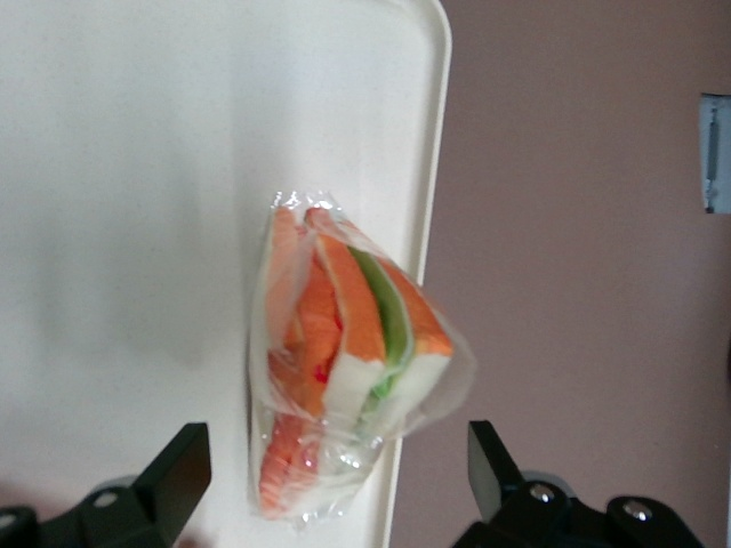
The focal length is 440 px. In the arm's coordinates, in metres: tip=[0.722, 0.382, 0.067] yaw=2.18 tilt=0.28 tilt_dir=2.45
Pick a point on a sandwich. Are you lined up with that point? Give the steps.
Sandwich: pixel (342, 377)
Where the gripper would land: (342, 425)
Gap right in the picture ≈ -0.006 m
Gap up in the picture ≈ 0.026 m
Picture right, in the arm's axes = (cos(yaw), sin(yaw)) = (cos(2.18), sin(2.18)) = (-0.572, 0.820)
Picture up, in the arm's axes = (-sin(yaw), cos(yaw)) = (-0.820, -0.572)
Move = gap right × picture right + gap up × picture up = -0.006 × (-0.572, 0.820) + 0.026 × (-0.820, -0.572) = (-0.018, -0.020) m
Target = tip + move = (0.722, 0.382) + (-0.018, -0.020) = (0.704, 0.362) m
Length of the move = √((-0.018)² + (-0.020)²) = 0.027 m
Lined up (within 0.02 m)? 0.027 ≥ 0.02, so no
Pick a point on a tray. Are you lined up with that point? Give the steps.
Tray: pixel (138, 170)
Where the gripper would land: (342, 425)
Gap right in the picture ≈ -0.077 m
Gap up in the picture ≈ 0.100 m
Picture right, in the arm's axes = (cos(yaw), sin(yaw)) = (cos(2.18), sin(2.18)) = (-0.572, 0.820)
Picture up, in the arm's axes = (-sin(yaw), cos(yaw)) = (-0.820, -0.572)
Move = gap right × picture right + gap up × picture up = -0.077 × (-0.572, 0.820) + 0.100 × (-0.820, -0.572) = (-0.038, -0.120) m
Target = tip + move = (0.722, 0.382) + (-0.038, -0.120) = (0.684, 0.262) m
Length of the move = √((-0.038)² + (-0.120)²) = 0.126 m
Lined up (within 0.02 m)? 0.126 ≥ 0.02, so no
